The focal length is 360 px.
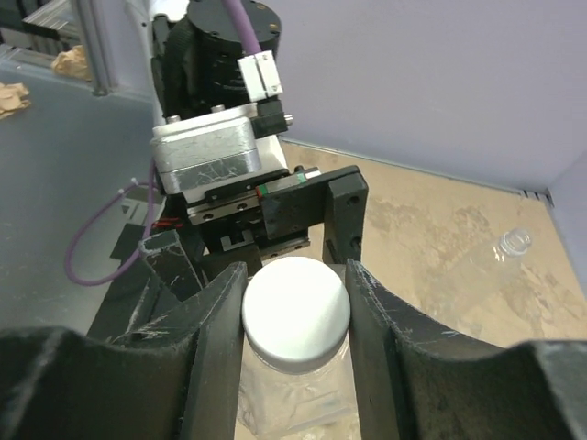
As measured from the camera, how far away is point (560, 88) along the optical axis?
680mm

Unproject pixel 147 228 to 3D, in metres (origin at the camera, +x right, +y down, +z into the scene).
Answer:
(-0.227, 0.005, 0.531)

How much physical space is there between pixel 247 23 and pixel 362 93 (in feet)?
2.024

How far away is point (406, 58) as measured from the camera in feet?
2.171

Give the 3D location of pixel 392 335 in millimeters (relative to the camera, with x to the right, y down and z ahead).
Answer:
(19, 23, 74)

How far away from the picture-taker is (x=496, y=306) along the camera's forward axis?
61.8 centimetres

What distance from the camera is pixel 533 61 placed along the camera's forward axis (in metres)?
0.646

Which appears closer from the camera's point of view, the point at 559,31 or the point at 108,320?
the point at 108,320

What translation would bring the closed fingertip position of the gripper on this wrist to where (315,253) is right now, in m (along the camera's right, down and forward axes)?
(0.024, 0.027, 0.435)

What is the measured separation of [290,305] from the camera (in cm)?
12.4

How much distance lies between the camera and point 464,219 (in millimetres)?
734

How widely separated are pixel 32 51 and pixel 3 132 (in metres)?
0.263

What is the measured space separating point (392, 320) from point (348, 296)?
4.7cm

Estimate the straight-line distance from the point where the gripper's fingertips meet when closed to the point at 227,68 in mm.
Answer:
126

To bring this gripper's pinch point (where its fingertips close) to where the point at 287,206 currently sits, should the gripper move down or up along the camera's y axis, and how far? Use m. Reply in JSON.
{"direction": "up", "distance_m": 0.029}

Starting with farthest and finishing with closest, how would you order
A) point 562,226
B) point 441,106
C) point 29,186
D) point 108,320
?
point 562,226 → point 441,106 → point 29,186 → point 108,320

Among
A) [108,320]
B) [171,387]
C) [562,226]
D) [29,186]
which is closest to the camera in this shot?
[171,387]

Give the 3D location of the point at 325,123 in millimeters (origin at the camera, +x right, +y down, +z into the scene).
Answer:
(53, -223, 786)

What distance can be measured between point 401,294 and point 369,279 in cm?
50.7

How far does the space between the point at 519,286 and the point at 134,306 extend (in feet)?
2.135

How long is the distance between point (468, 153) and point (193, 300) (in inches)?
33.26

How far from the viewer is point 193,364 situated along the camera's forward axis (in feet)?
0.241

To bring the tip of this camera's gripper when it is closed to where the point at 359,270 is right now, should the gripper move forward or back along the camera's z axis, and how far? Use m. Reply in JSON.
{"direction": "back", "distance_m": 0.021}

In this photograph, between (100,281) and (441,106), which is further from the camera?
(441,106)

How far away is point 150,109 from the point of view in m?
0.739

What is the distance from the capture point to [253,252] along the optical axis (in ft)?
0.798

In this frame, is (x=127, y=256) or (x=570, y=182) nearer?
(x=127, y=256)
